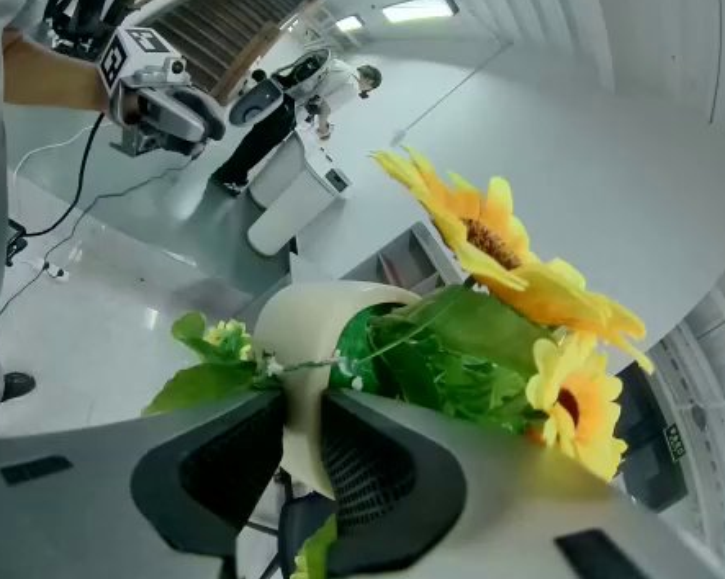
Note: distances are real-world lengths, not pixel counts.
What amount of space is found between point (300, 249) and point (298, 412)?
1.900 m

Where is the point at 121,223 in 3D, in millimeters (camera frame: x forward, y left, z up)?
(766, 1080, 300)

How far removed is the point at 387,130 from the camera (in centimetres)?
178.8

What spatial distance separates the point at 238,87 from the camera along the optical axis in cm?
168.8

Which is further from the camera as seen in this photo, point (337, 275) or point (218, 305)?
point (337, 275)

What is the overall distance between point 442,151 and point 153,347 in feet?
6.199

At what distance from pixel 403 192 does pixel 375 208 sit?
206 mm

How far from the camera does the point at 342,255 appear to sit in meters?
1.565

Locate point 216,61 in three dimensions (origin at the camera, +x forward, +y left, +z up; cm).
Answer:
(142.6, 118.8, 206.0)

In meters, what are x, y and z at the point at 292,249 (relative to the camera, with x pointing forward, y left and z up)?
(1.893, 0.557, 0.323)

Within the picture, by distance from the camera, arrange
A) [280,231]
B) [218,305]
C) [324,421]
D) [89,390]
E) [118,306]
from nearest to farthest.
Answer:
[324,421] → [89,390] → [118,306] → [218,305] → [280,231]

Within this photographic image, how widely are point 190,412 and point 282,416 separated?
1.82 inches

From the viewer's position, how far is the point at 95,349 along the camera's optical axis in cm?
64.6

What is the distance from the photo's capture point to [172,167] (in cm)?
119.0

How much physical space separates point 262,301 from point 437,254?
0.931 metres

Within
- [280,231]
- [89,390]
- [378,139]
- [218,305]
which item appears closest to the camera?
[89,390]

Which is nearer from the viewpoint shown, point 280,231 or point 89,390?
point 89,390

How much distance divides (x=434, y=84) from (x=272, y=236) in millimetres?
1760

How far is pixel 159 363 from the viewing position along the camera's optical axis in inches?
34.34

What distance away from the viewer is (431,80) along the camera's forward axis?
166.5 centimetres

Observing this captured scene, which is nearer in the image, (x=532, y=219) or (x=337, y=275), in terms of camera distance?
(x=532, y=219)

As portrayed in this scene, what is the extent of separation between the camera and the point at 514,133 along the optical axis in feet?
3.570

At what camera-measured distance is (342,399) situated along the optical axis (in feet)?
0.319
